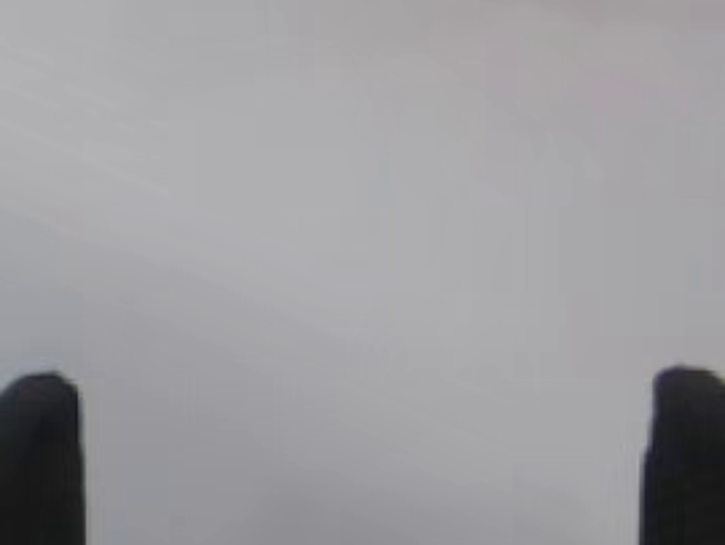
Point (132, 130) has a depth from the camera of 299 mm.
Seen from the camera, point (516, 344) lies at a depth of 315 mm.
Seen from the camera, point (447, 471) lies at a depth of 312 mm.
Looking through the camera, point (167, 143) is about 301 mm away.
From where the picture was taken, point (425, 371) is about 312 mm away.
